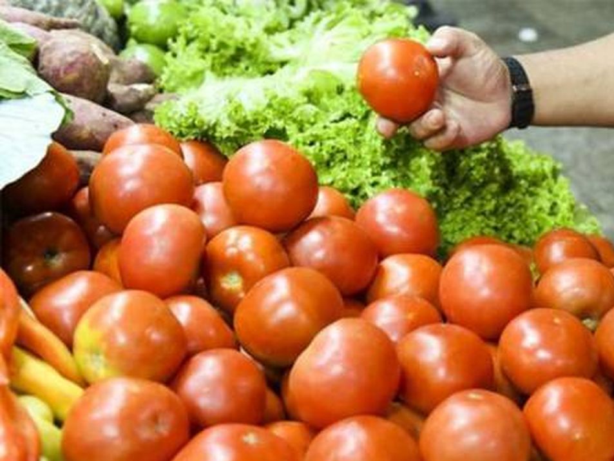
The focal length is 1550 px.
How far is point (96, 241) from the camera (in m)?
1.124
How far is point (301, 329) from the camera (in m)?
1.013
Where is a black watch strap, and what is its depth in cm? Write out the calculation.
Position in the image: (520, 95)
Edges: (514, 58), (524, 127)
Apparent size = sqrt((524 - 514)^2 + (127 - 58)^2) = 70 px
Actual size: about 6.3 cm
Distance from the camera = focal length * actual size / apparent size = 1550 * 6.3 / 70 = 139.5 cm
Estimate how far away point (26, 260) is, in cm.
107.6
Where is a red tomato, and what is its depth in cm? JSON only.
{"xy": [124, 435], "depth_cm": 93.0}
